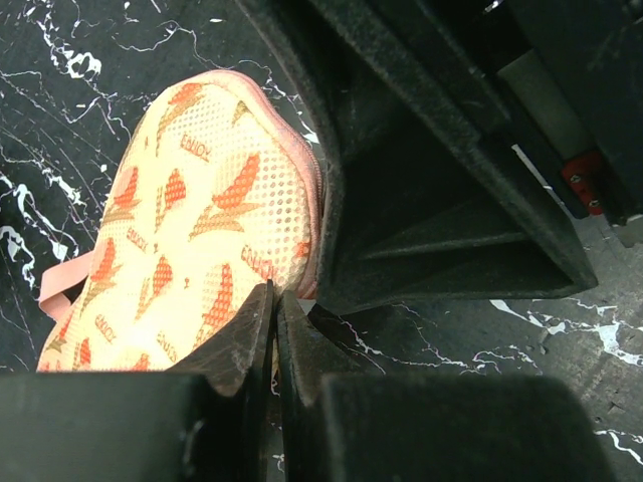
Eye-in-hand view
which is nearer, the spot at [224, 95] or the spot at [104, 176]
I'd say the spot at [224, 95].
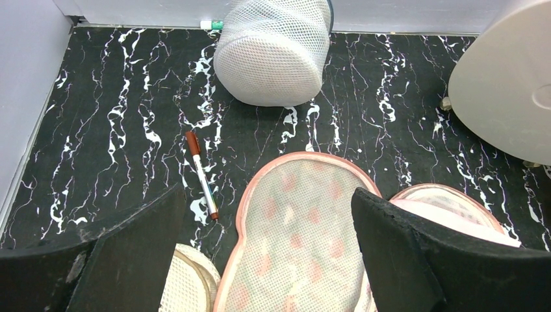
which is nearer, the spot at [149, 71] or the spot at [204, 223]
I'd say the spot at [204, 223].
